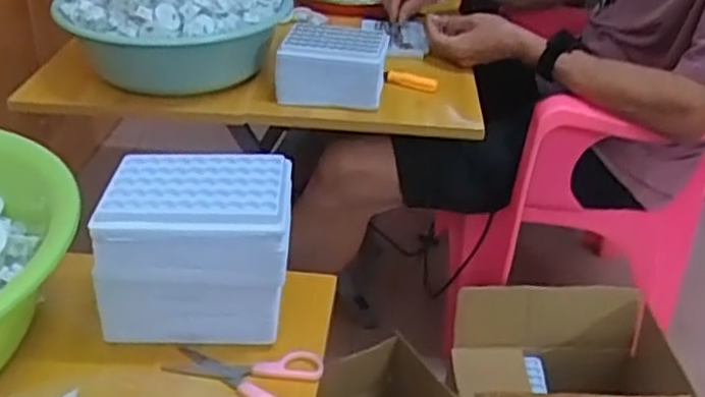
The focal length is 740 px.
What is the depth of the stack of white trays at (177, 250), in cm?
55.1
